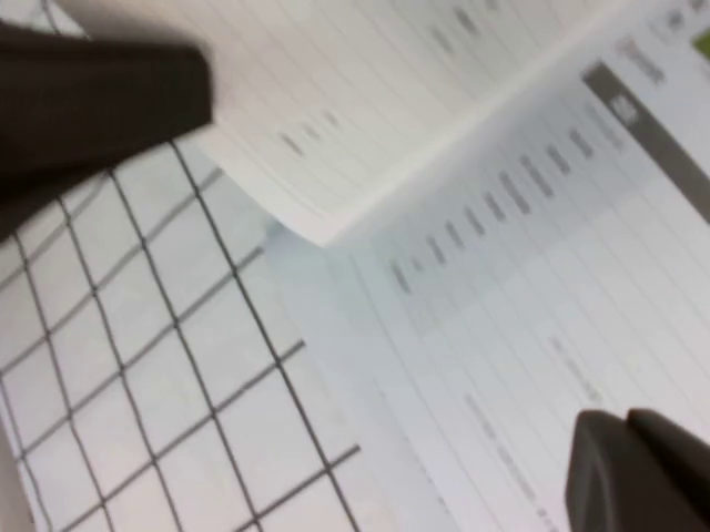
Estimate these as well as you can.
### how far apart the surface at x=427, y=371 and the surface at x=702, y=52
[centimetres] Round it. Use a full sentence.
The surface at x=702, y=52 lies at a distance from the surface at x=427, y=371 of about 13cm.

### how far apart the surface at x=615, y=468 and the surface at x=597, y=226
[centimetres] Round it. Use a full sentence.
The surface at x=597, y=226 lies at a distance from the surface at x=615, y=468 of about 13cm.

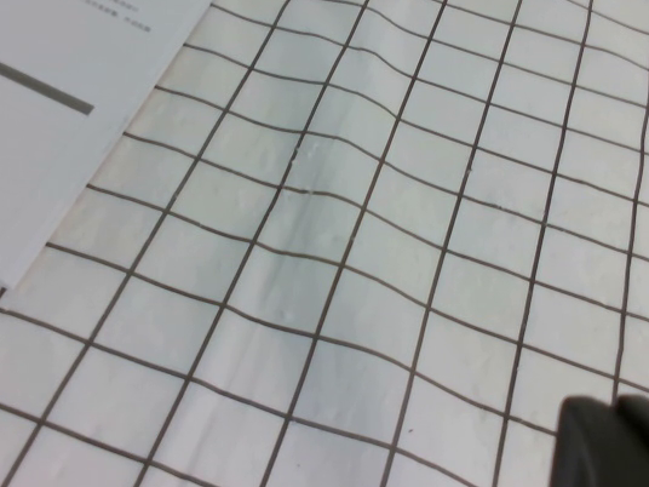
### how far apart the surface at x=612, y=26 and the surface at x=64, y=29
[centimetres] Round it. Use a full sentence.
The surface at x=64, y=29 lies at a distance from the surface at x=612, y=26 of about 36cm.

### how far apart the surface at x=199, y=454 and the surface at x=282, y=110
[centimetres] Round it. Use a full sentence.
The surface at x=282, y=110 lies at a distance from the surface at x=199, y=454 of about 20cm.

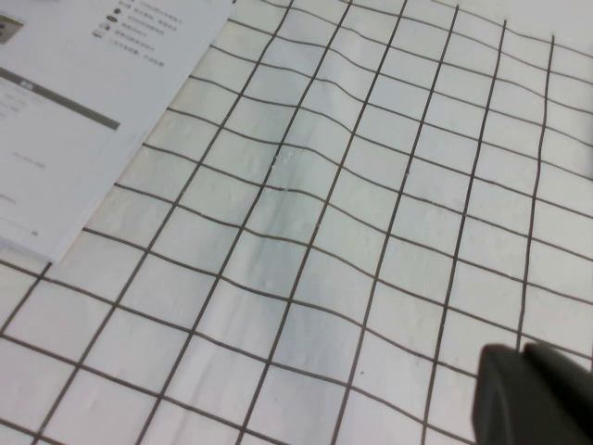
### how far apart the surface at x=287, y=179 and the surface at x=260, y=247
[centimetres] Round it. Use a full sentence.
The surface at x=260, y=247 lies at a distance from the surface at x=287, y=179 of about 6cm.

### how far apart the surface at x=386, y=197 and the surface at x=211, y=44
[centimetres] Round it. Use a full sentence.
The surface at x=211, y=44 lies at a distance from the surface at x=386, y=197 of about 20cm.

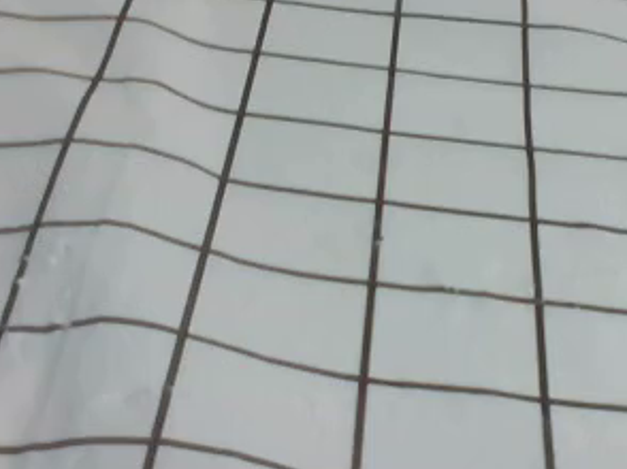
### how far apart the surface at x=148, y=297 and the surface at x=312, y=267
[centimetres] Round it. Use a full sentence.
The surface at x=312, y=267 lies at a distance from the surface at x=148, y=297 of about 5cm.

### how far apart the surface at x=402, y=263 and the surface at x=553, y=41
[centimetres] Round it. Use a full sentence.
The surface at x=553, y=41 lies at a distance from the surface at x=402, y=263 of about 15cm.

